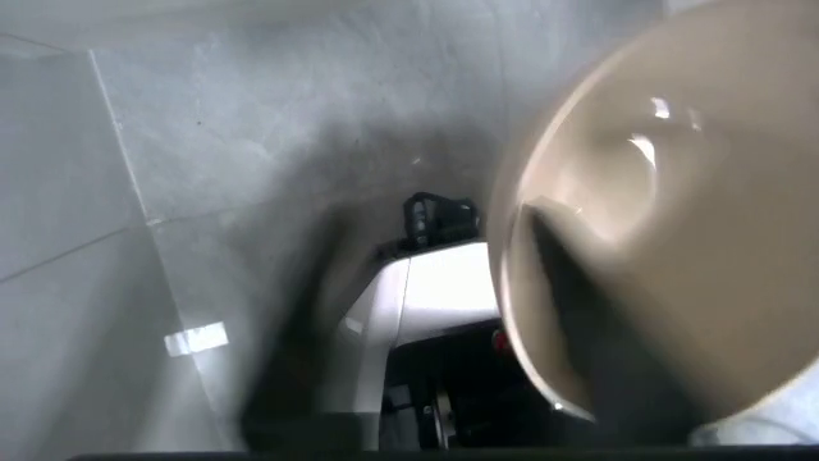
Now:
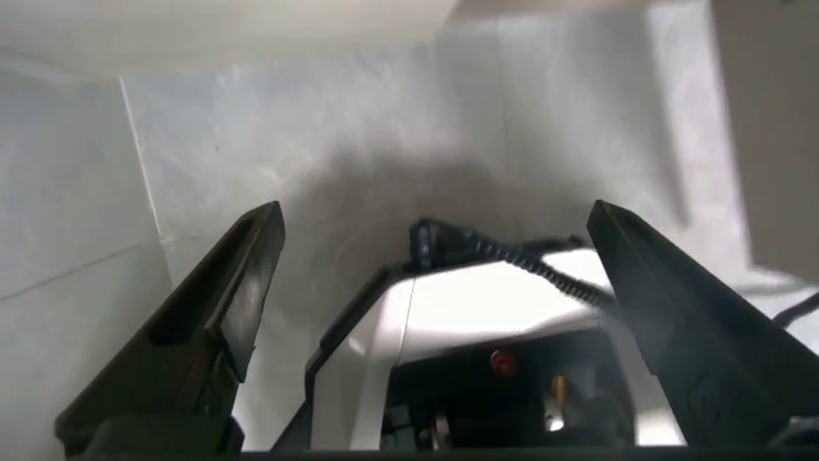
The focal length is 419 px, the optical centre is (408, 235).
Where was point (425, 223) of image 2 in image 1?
[420, 198]
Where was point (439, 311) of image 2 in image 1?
[437, 290]
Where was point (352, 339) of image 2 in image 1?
[349, 320]
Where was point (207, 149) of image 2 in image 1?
[189, 124]
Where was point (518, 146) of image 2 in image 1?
[519, 111]
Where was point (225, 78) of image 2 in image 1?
[203, 47]
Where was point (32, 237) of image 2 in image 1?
[1, 227]
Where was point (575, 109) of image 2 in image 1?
[579, 69]
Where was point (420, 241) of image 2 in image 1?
[415, 217]
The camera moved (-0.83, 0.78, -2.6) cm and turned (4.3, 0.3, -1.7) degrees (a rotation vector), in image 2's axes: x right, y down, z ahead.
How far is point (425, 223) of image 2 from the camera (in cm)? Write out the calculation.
Same point in image 1: (420, 198)
Lens distortion: small
Without the rotation = (420, 198) rotated by (-4.3, -0.3, 1.7) degrees = (418, 230)
Parallax in x = 418 − 425 = -7 px, too small to triangulate
Depth by eye ≈ 48.2 cm
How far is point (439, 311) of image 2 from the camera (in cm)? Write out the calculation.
Same point in image 1: (437, 290)
Lens distortion: small
Without the rotation = (437, 290) rotated by (-4.3, -0.3, 1.7) degrees = (433, 323)
Parallax in y = 323 − 311 = 12 px
Pixels from centre = 323 − 235 = 88 px
Depth = (focal length × move down − pixels from centre × move ahead) / parallax = (419 × 0.78 − 88 × (-2.6)) / 12 = (326.82 − (-228.8)) / 12 = 555.62 / 12 = 46.3 cm
